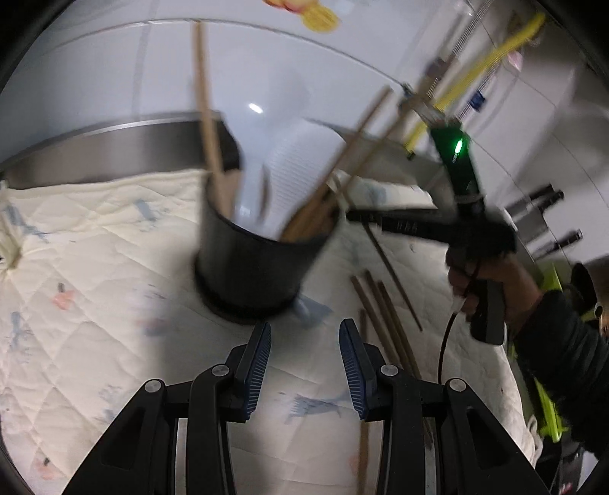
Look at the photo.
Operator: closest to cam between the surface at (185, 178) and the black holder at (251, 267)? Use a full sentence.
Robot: Of the black holder at (251, 267) and the surface at (185, 178), the one nearer the lens is the black holder at (251, 267).
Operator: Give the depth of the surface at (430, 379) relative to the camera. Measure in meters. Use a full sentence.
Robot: In camera coordinates, the surface at (430, 379) has a depth of 0.24 m.
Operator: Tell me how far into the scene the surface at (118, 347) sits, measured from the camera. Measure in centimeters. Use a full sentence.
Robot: The z-distance from the camera to the surface at (118, 347) is 14 cm.
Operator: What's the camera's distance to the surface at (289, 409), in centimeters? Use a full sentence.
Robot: The distance between the lens and the surface at (289, 409) is 17 cm.
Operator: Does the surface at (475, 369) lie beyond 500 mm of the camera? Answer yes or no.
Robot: No.
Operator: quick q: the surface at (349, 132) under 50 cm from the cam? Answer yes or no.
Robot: Yes.
